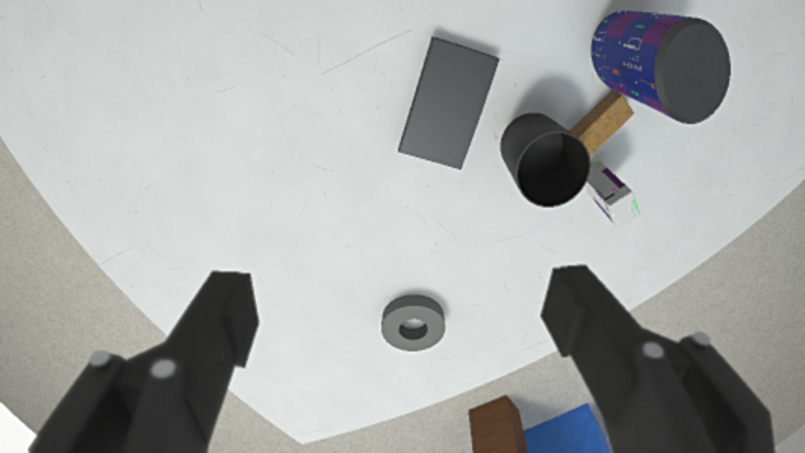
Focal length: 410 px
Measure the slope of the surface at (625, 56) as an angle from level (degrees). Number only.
90

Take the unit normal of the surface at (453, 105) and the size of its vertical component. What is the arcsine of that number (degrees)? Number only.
90

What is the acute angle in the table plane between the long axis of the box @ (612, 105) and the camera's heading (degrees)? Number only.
45

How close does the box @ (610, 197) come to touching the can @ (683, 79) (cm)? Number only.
7

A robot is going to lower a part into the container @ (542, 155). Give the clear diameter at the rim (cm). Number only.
6

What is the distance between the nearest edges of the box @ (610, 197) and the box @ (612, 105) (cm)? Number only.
2

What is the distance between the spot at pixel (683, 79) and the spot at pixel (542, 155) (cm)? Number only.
15

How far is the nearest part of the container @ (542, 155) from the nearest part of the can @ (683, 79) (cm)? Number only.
6

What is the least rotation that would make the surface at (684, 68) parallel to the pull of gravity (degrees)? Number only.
90

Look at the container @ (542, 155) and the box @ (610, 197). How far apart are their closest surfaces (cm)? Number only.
3

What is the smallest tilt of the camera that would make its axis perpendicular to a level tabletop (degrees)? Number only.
30

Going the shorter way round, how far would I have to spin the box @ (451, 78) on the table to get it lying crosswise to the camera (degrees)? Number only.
73

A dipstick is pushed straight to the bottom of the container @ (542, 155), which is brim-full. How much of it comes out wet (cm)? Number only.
6

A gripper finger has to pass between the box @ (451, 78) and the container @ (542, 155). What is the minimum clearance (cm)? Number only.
3

